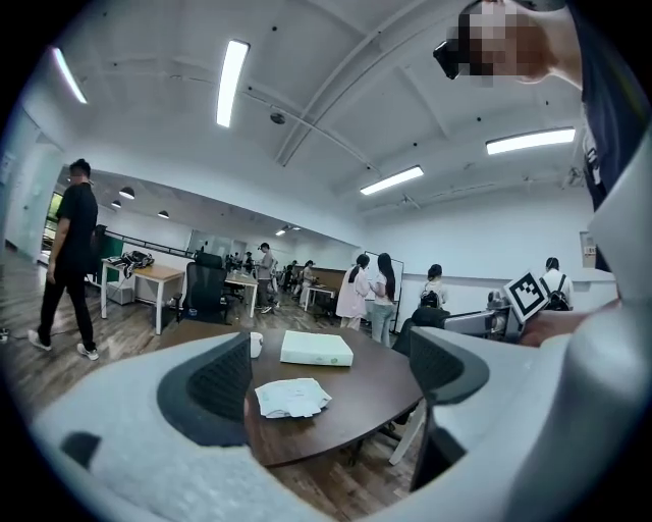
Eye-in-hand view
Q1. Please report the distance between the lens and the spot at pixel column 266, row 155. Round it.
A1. 10 feet

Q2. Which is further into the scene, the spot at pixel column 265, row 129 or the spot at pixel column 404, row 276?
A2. the spot at pixel column 404, row 276

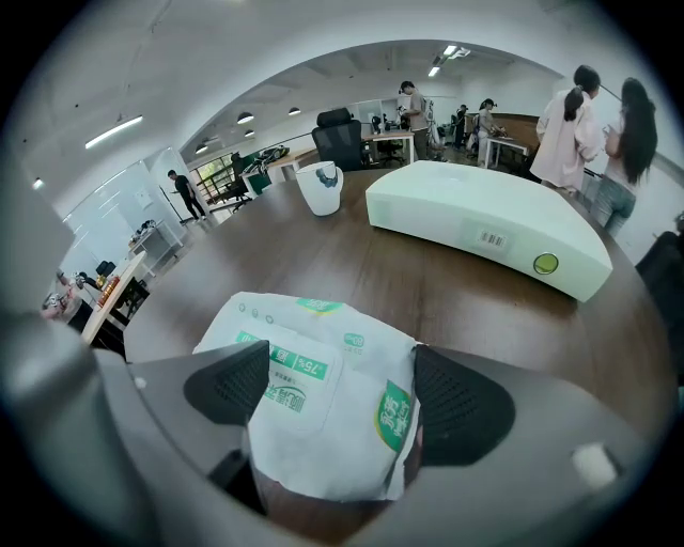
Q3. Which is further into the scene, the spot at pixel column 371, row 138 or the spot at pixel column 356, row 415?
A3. the spot at pixel column 371, row 138

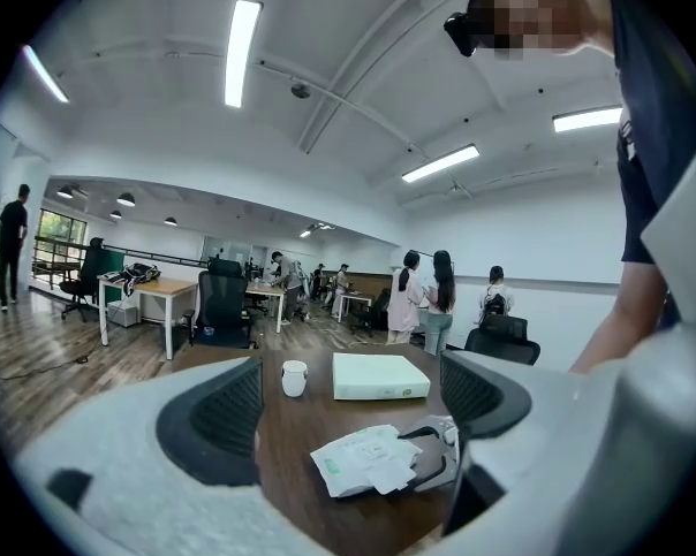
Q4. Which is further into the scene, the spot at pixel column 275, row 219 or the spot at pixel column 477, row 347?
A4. the spot at pixel column 275, row 219

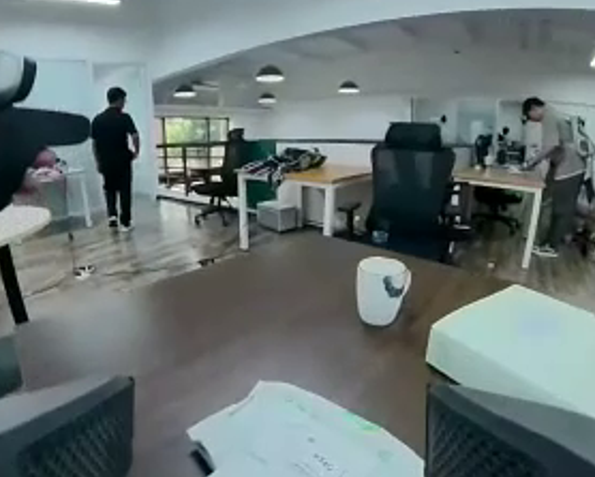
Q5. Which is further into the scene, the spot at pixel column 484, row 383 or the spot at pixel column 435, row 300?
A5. the spot at pixel column 435, row 300

